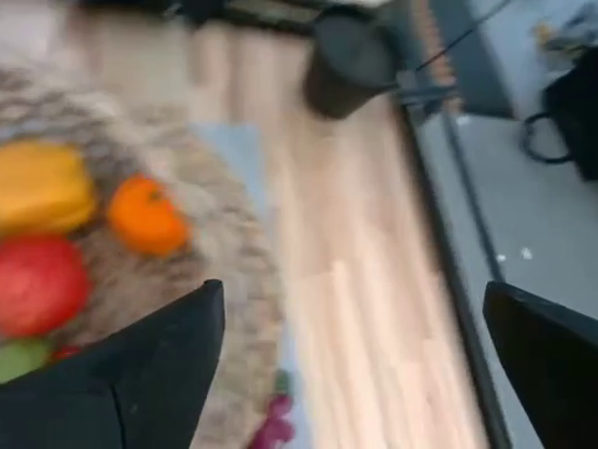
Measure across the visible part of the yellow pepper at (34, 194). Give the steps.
Real size ≈ 7.5 cm
Endpoints: (32, 139), (37, 233)
Size in the image = √((37 - 32)² + (233 - 139)²) = 94 px
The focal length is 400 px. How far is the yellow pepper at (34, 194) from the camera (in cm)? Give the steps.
Distance from the camera = focal length · real size / size in the image = 400 · 7.5 / 94 = 31.9 cm
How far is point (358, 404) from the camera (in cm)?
41.1
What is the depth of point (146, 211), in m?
0.334
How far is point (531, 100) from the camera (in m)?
2.364
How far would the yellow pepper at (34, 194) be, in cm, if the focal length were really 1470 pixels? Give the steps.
Distance from the camera = focal length · real size / size in the image = 1470 · 7.5 / 94 = 117.3 cm
